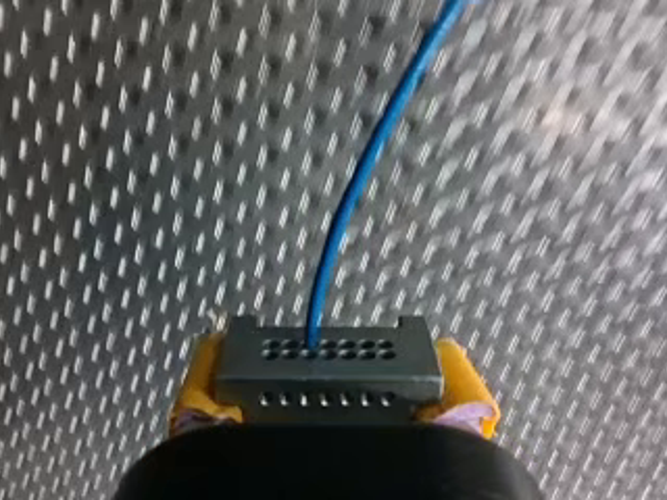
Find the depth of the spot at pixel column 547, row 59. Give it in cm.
Estimated at 25.1 centimeters.

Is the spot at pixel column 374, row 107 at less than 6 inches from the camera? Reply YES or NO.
NO.

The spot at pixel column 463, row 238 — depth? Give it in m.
Looks like 0.293 meters.

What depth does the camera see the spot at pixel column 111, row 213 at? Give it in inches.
11.7 inches, roughly.

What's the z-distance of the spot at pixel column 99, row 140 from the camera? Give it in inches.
I'd estimate 11.0 inches.

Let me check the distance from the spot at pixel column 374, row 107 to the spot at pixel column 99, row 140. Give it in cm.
My estimate is 12.3 centimeters.

